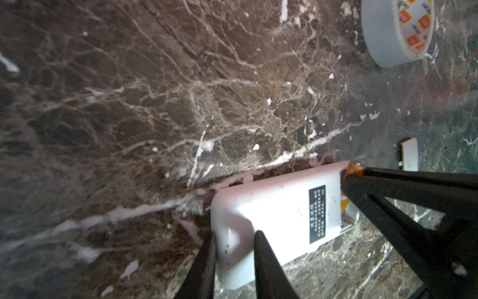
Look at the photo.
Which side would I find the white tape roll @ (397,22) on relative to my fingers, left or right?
Right, I think.
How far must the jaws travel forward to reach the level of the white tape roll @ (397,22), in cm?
Estimated 10.8 centimeters.
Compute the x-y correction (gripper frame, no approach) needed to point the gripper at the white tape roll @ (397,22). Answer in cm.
Shift 14.2 centimeters right and 11.1 centimeters up.
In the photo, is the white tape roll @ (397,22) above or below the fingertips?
The white tape roll @ (397,22) appears above the fingertips in the photo.
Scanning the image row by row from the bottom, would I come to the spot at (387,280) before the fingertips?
Yes.
